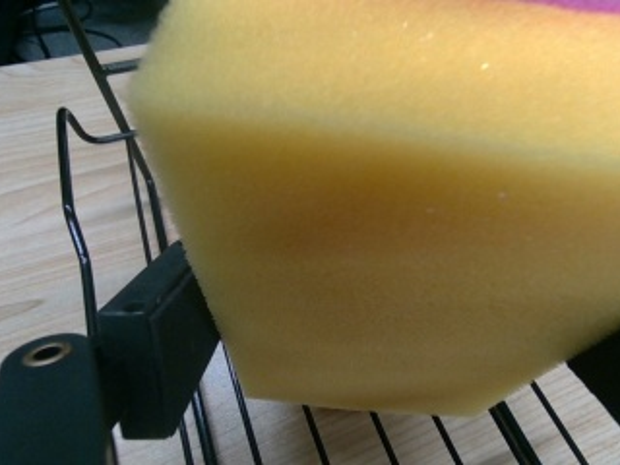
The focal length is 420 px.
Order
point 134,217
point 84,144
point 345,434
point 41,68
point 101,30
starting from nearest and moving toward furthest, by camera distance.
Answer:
point 345,434, point 134,217, point 84,144, point 41,68, point 101,30

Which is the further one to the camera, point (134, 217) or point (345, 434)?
point (134, 217)

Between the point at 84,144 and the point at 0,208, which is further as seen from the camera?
the point at 84,144

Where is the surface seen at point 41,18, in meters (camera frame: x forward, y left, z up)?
(1.500, 0.913, 0.732)

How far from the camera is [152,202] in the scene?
21.3cm

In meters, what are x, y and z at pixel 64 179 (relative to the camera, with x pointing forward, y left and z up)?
(0.148, 0.082, 0.018)

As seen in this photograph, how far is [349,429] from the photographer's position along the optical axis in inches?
6.09

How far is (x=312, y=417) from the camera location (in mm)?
158

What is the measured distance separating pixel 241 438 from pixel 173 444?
0.02m

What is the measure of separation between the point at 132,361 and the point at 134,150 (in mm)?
158

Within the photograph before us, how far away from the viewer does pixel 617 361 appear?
0.231 ft

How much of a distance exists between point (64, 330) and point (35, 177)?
0.301 feet

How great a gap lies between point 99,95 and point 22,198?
0.263ft

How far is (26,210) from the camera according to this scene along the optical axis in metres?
0.21

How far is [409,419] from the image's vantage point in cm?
15.6

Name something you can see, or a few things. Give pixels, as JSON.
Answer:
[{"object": "yellow sponge", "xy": [444, 212]}]

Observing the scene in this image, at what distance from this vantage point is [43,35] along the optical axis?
1.46 meters

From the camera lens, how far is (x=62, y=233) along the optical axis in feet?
0.67
